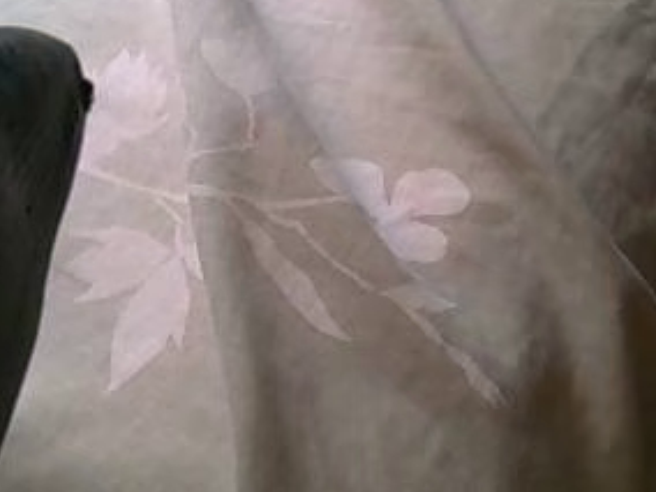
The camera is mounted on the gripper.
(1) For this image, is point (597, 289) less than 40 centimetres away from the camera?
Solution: yes
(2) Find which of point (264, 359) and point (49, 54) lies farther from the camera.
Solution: point (264, 359)
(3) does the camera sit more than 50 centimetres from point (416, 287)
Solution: no
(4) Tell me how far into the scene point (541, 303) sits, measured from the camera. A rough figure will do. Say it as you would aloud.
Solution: twenty-one centimetres
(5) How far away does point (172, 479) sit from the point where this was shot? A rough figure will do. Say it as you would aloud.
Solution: twenty centimetres
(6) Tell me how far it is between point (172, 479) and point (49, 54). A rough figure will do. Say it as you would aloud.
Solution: thirteen centimetres
